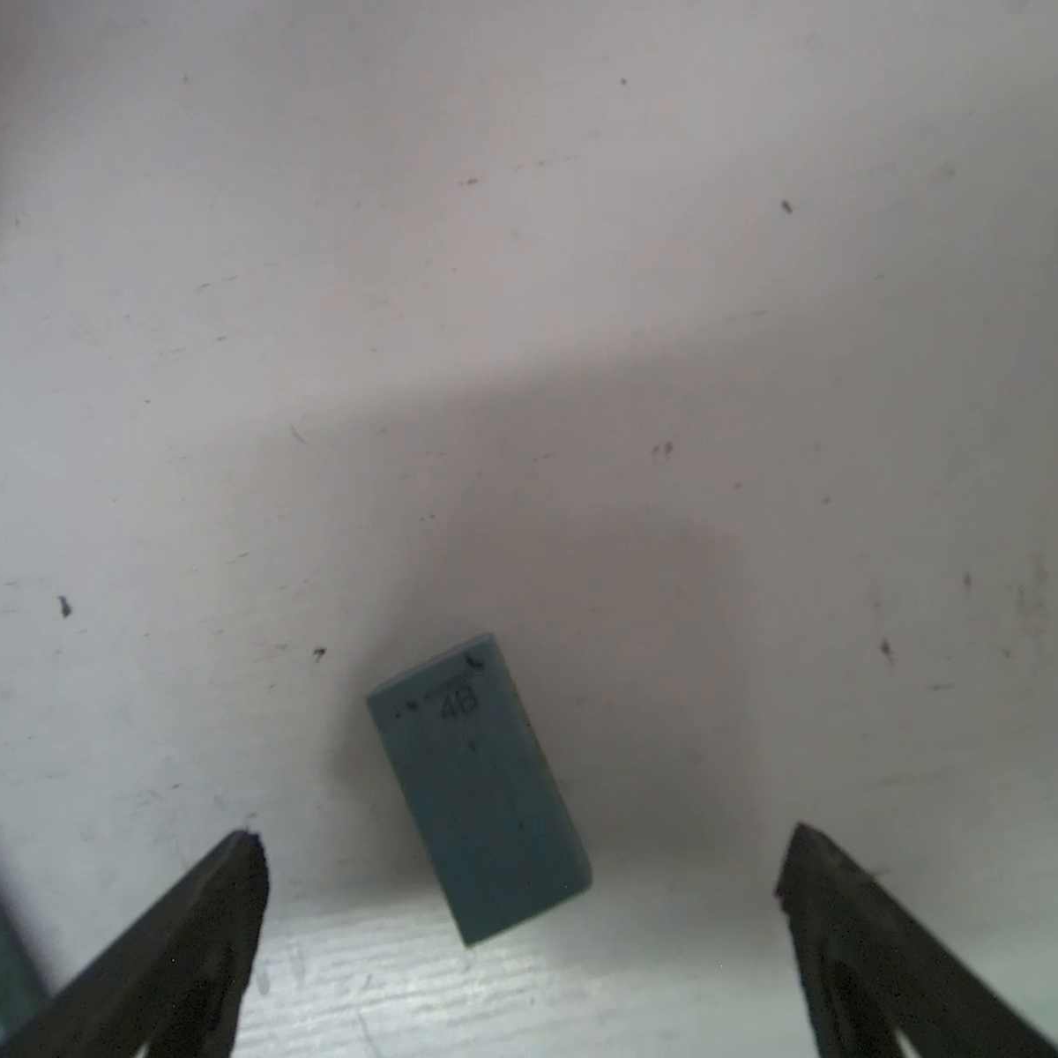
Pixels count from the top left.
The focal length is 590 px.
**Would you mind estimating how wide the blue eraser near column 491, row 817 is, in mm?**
Approximately 25 mm.

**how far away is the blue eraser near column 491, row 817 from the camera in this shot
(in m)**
0.104 m.

